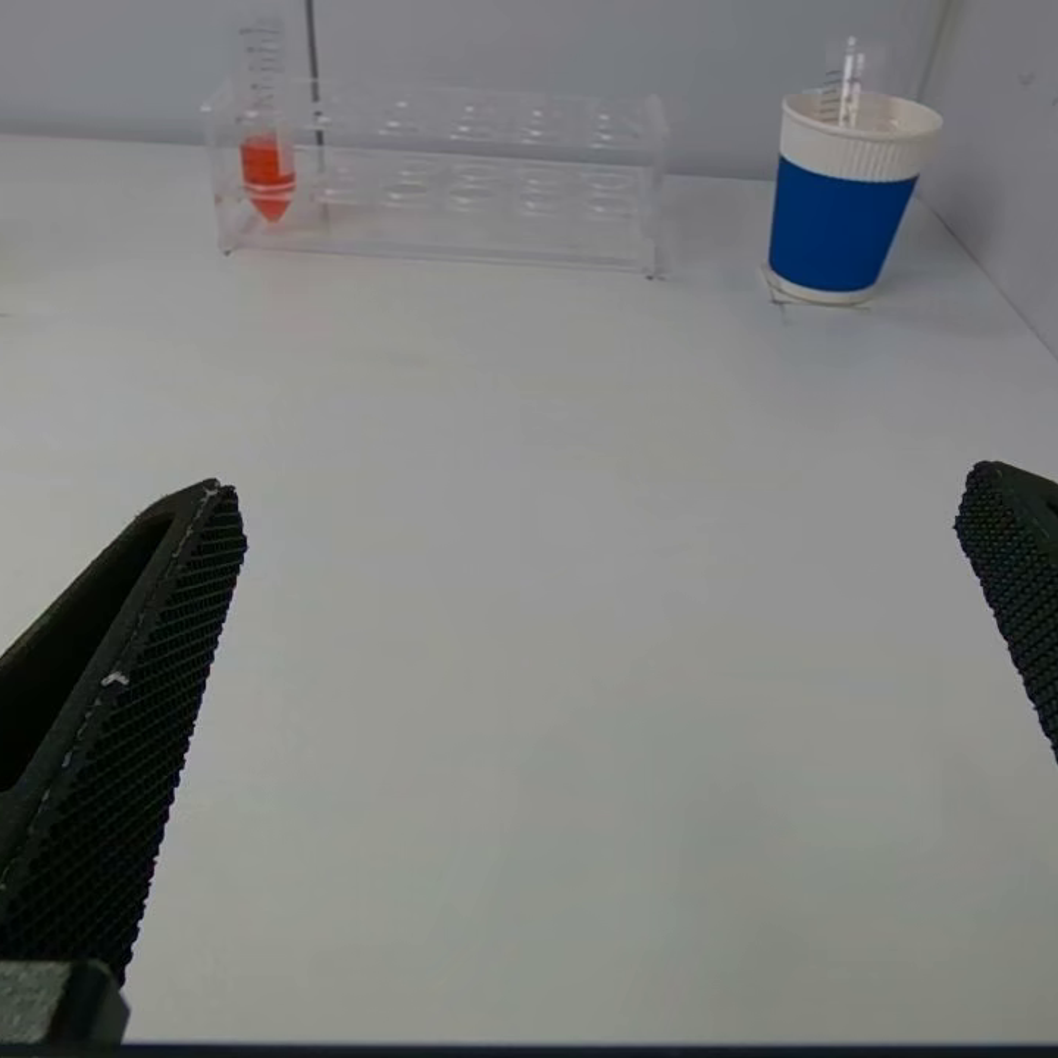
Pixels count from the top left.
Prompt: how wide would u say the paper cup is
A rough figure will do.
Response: 63 millimeters.

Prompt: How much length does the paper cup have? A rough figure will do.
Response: 88 millimeters.

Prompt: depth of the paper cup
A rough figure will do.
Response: 450 millimeters.

